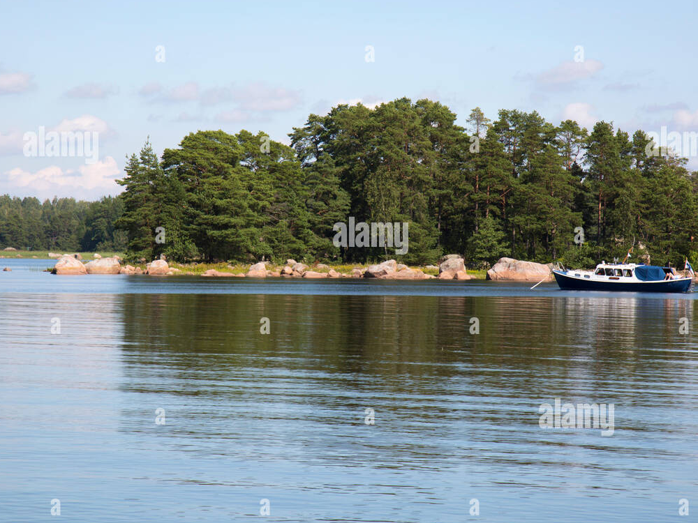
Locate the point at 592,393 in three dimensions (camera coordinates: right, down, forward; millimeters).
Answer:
(6456, 3513, 21494)

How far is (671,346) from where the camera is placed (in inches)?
1388

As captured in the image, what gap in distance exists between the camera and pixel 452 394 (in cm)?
2128

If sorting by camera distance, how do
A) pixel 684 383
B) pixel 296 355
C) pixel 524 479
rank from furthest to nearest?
pixel 296 355
pixel 684 383
pixel 524 479

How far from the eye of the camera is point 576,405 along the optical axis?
63.9ft

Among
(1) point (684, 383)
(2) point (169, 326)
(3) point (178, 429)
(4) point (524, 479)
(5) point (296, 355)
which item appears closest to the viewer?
(4) point (524, 479)

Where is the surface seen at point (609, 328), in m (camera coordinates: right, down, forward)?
(14.25, 3.69, 44.26)

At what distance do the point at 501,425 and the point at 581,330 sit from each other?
2623cm

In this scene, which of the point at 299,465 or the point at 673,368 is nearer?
the point at 299,465

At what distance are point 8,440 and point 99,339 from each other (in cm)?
1877

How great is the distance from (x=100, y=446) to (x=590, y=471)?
28.7 feet

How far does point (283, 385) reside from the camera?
74.3 feet

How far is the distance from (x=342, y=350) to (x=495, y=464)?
17593mm

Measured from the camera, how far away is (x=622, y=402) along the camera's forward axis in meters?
20.3

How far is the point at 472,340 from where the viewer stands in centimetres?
3559

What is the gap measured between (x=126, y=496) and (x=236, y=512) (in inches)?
71.8

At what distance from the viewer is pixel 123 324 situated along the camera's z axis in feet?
137

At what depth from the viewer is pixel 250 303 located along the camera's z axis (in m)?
61.1

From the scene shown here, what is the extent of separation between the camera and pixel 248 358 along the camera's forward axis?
28888mm

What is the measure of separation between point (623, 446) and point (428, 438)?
374 cm

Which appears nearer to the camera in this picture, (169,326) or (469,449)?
(469,449)

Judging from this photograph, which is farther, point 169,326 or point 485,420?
point 169,326

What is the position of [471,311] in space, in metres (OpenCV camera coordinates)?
(8.42, 3.44, 55.92)
